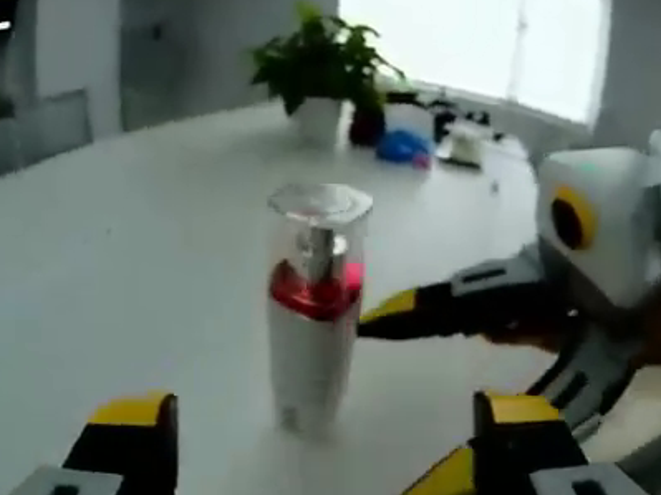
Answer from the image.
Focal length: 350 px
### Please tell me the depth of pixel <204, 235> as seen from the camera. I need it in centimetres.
I'd estimate 43.6 centimetres.

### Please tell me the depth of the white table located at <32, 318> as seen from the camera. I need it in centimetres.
I'd estimate 25.9 centimetres.

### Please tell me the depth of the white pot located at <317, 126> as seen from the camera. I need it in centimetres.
I'd estimate 83.3 centimetres.

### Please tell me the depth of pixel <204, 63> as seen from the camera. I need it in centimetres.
I'd estimate 236.9 centimetres.

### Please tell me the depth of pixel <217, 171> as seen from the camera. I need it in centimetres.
I'd estimate 65.3 centimetres.

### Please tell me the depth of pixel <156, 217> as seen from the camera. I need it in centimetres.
I'd estimate 46.9 centimetres.

